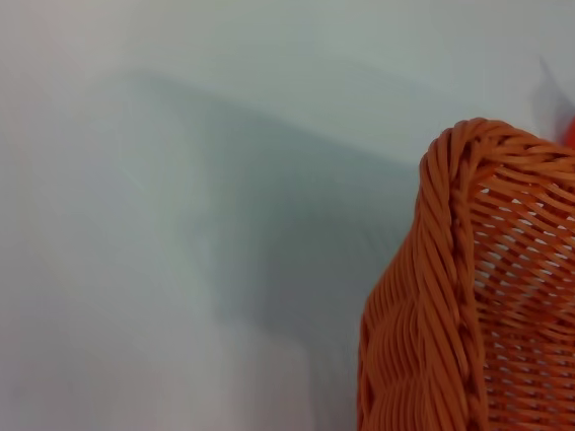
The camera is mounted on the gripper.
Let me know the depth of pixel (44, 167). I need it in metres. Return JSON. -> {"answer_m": 0.270}
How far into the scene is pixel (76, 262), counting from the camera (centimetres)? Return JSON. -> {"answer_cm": 25.8}
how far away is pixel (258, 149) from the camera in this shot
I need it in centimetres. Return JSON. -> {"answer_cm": 33.9}
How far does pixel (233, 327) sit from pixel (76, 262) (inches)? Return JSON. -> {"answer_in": 3.0}
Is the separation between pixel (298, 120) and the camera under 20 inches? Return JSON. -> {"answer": true}
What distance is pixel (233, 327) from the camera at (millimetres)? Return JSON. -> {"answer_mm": 283}
